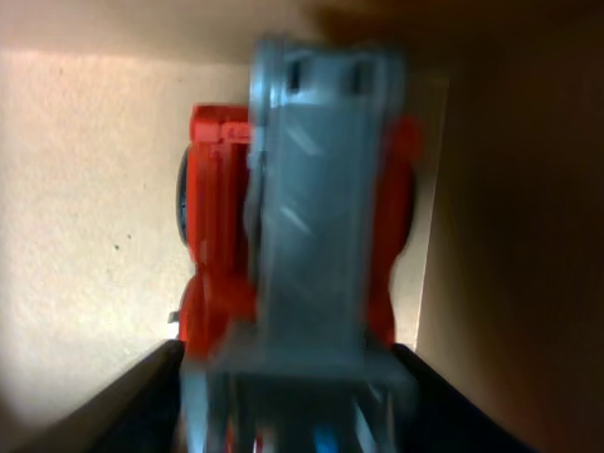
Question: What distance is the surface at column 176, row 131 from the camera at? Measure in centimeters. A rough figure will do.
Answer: 14

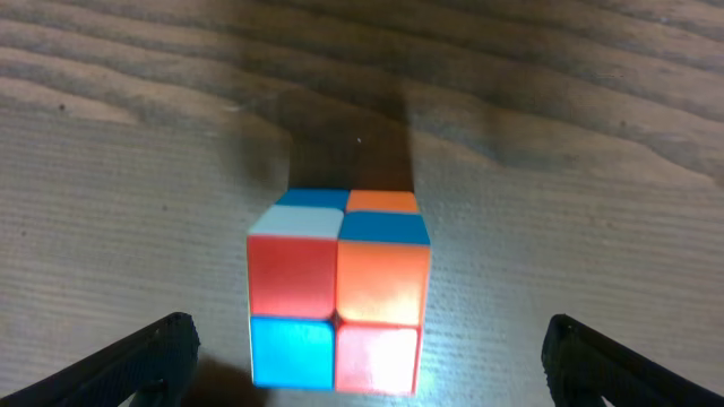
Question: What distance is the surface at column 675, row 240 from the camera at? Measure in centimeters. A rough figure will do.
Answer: 14

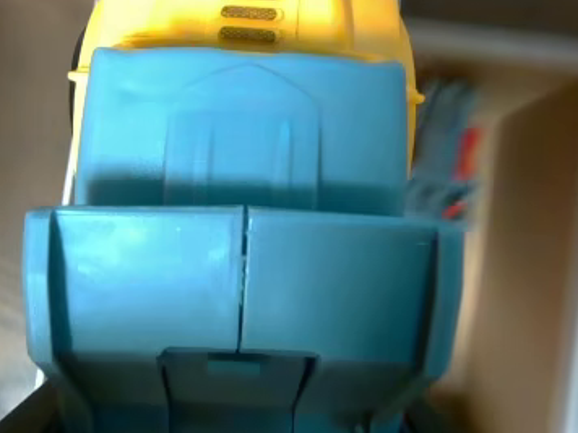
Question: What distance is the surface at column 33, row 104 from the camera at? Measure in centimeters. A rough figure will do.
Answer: 29

